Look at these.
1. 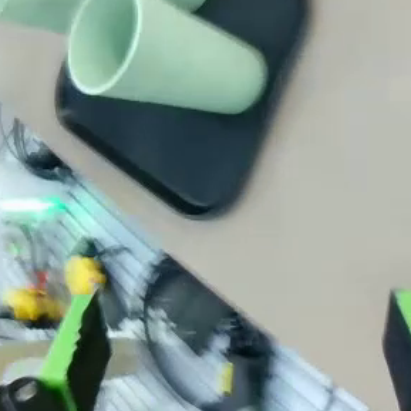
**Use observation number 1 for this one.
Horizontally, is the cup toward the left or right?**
left

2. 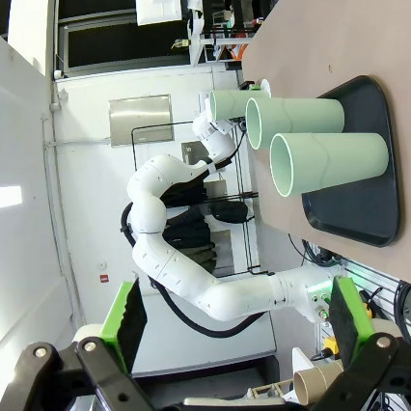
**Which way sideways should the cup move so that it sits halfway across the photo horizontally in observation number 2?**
left

